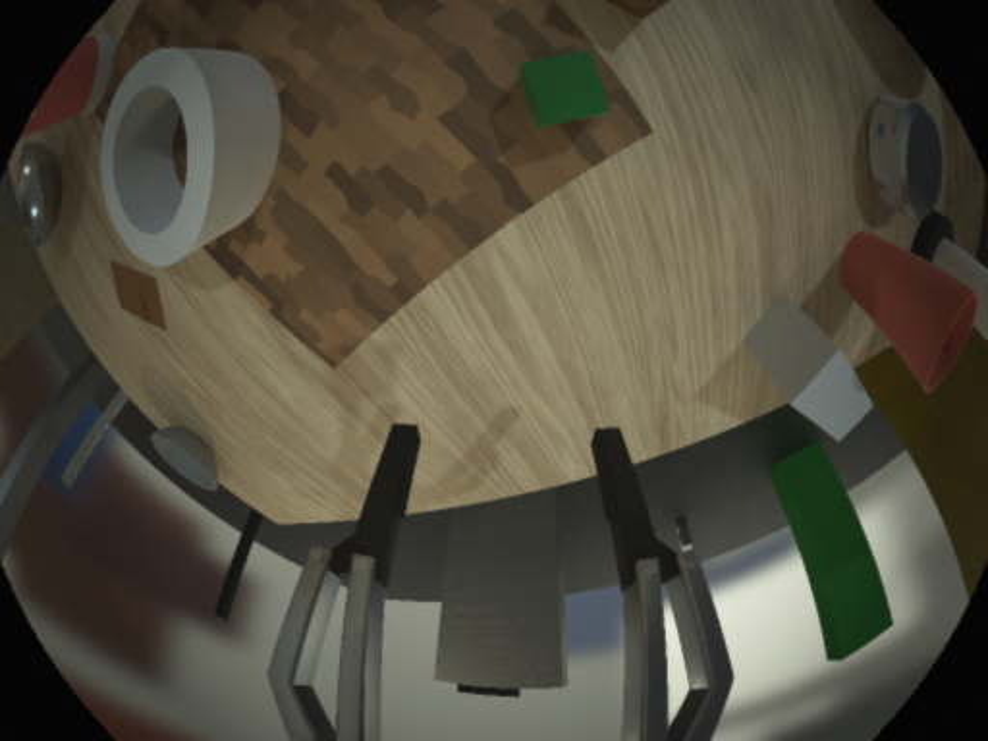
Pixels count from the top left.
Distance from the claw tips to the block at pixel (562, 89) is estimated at 13.3 centimetres.
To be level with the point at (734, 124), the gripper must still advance 6.9 centimetres.
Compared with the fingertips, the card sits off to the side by 31.2 centimetres left.
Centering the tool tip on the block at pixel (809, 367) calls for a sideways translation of 16.9 centimetres right.
